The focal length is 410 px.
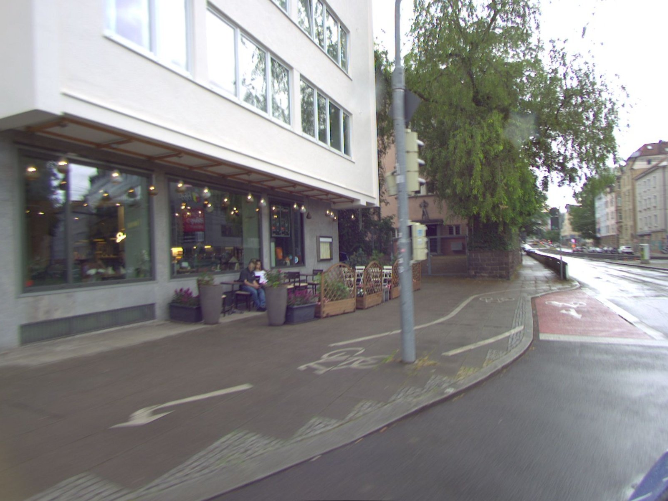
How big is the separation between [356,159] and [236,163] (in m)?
7.43

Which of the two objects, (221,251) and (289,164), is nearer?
(289,164)

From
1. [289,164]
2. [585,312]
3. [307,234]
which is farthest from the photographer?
[307,234]

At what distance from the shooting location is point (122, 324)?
7.93 m

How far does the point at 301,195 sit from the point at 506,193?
28.2 feet

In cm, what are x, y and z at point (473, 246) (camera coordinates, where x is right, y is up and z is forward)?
(679, 17, 1994)

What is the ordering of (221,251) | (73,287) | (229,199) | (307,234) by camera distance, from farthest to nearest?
(221,251), (307,234), (229,199), (73,287)

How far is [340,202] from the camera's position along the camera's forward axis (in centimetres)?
1655

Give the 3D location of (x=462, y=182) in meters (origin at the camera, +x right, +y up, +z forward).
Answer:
(5.46, 2.76, 17.31)

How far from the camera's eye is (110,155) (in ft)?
25.5

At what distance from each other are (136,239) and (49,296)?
2302mm

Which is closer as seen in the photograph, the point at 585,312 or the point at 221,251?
the point at 585,312

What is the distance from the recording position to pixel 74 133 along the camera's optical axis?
6.82 m

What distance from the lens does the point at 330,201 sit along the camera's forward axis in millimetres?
16608

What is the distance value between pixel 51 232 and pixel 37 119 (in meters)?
13.9

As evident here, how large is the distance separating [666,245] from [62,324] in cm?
8739

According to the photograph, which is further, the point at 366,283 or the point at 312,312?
the point at 366,283

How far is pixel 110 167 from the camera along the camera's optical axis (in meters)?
7.71

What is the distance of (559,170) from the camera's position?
2202cm

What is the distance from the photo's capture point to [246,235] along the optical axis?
40.7 ft

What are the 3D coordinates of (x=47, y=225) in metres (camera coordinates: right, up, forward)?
(-13.28, 1.13, 19.69)

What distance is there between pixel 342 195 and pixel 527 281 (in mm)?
9169

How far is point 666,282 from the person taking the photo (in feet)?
52.5
